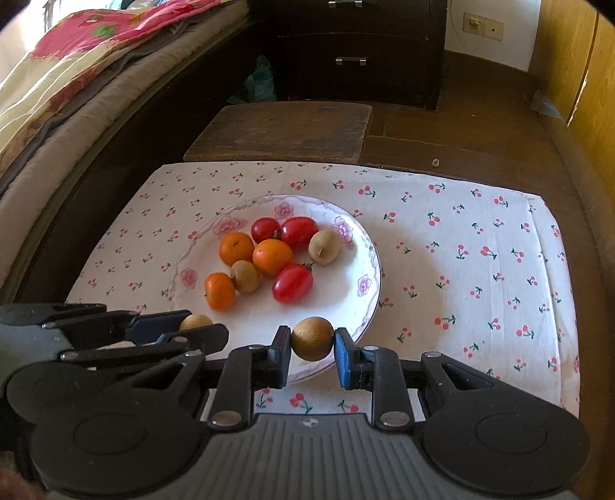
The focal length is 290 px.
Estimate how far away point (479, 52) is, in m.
0.767
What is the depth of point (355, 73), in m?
0.732
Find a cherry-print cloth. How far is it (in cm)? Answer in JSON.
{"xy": [477, 280], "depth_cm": 23.5}
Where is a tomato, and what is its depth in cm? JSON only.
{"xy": [293, 282], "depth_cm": 23.3}
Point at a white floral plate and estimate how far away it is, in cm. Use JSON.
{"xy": [344, 294], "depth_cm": 23.9}
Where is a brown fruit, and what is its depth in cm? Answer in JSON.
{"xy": [312, 334], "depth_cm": 13.7}
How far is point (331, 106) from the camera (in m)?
0.408
